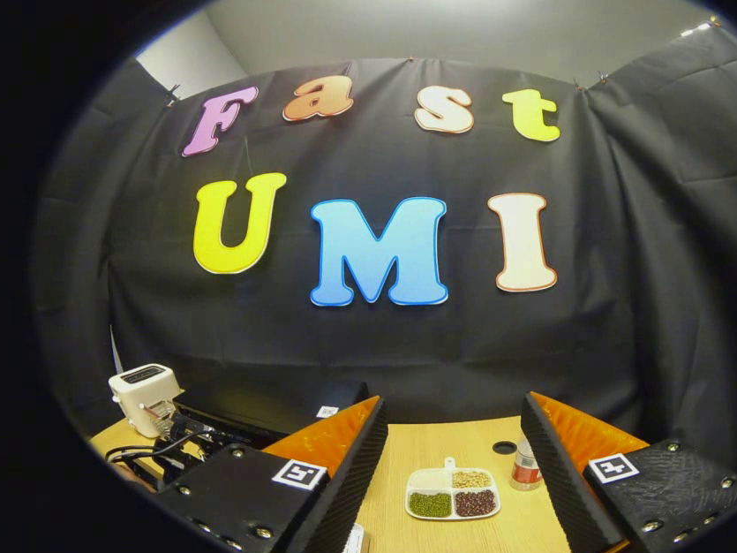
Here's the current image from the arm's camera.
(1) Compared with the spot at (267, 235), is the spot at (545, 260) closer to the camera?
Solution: yes
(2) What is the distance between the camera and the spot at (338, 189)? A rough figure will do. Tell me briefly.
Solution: Relative to the camera, the spot at (338, 189) sits at a depth of 696 mm.
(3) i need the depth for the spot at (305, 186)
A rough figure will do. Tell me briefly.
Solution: The distance from the camera to the spot at (305, 186) is 709 mm.
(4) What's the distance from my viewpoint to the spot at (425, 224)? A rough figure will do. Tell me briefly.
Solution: Seen from the camera, the spot at (425, 224) lies at a depth of 661 mm.
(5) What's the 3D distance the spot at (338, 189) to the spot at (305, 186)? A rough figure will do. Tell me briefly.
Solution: A string stretched from the spot at (338, 189) to the spot at (305, 186) would measure 93 mm.
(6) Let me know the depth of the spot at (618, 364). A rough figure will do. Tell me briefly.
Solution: The spot at (618, 364) has a depth from the camera of 519 mm.
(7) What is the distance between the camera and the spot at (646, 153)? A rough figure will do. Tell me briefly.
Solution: Relative to the camera, the spot at (646, 153) sits at a depth of 431 mm.
